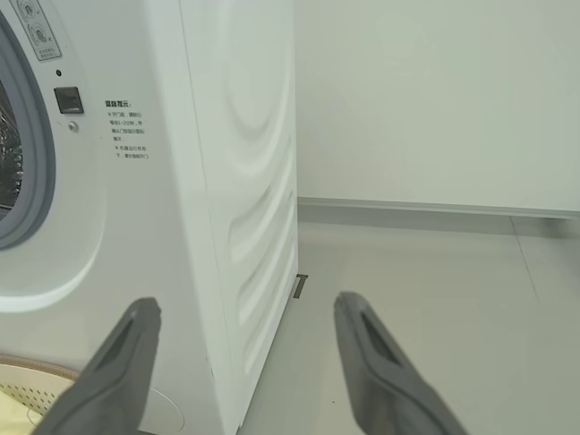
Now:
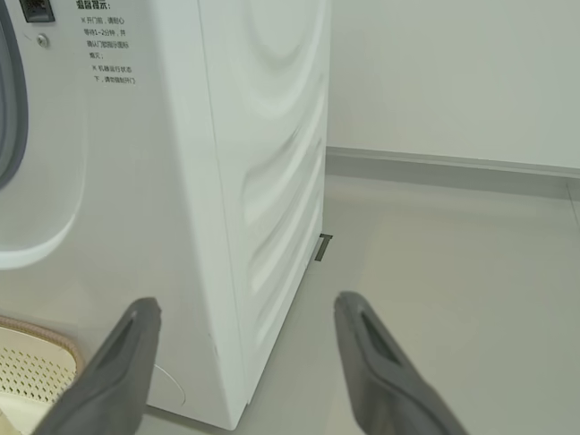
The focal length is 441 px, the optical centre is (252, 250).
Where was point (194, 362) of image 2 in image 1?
[192, 386]
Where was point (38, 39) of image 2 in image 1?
[69, 126]
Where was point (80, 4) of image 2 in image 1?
[107, 103]
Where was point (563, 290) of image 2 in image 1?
[513, 314]
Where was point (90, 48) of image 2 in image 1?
[114, 134]
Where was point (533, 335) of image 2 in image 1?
[488, 354]
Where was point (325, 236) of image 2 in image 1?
[301, 276]
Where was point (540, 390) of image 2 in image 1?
[496, 401]
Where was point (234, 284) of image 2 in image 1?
[224, 315]
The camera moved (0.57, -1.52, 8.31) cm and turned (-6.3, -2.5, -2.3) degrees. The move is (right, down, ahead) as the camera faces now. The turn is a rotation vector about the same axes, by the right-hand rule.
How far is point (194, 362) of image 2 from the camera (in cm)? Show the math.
Same point in image 1: (192, 386)
Lens distortion: small
With the camera's turn undone = (192, 386) rotated by (6.3, 2.5, 2.3) degrees = (209, 332)
Shift in y = 332 − 362 = -30 px
Pixels from centre = 332 − 250 = 82 px
Depth = (focal length × move down − pixels from centre × move ahead) ÷ shift = (441 × (-1.52) − 82 × 8.31) ÷ (-30) = (-670.32 − 681.42) ÷ (-30) = -1351.74 ÷ (-30) = 45.1 cm
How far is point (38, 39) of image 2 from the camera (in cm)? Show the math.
Same point in image 1: (69, 126)
Lens distortion: small
With the camera's turn undone = (69, 126) rotated by (6.3, 2.5, 2.3) degrees = (91, 67)
Shift in x = 91 − 38 = 53 px
Pixels from centre = 91 − 252 = -161 px
Depth = (focal length × move right − pixels from centre × move ahead) ÷ shift = (441 × 0.57 − (-161) × 8.31) ÷ 53 = (251.37 − (-1337.91)) ÷ 53 = 1589.28 ÷ 53 = 30.0 cm
